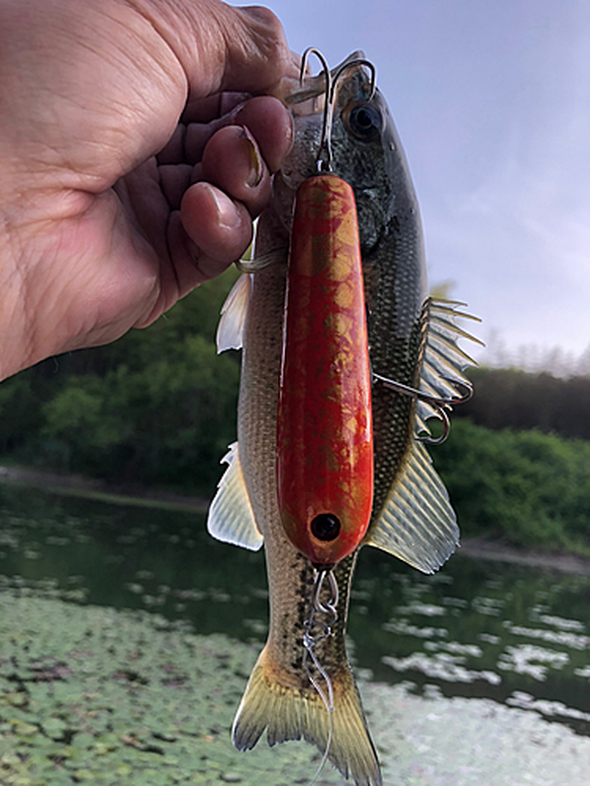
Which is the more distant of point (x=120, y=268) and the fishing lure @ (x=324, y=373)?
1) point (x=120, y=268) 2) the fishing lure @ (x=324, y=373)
1)
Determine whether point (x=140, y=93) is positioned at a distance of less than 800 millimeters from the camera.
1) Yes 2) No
1)
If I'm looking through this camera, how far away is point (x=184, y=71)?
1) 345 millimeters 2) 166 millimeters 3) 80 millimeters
1)
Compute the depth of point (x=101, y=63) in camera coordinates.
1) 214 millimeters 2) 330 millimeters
2)
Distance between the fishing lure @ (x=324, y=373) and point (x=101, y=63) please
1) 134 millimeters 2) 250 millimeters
1)
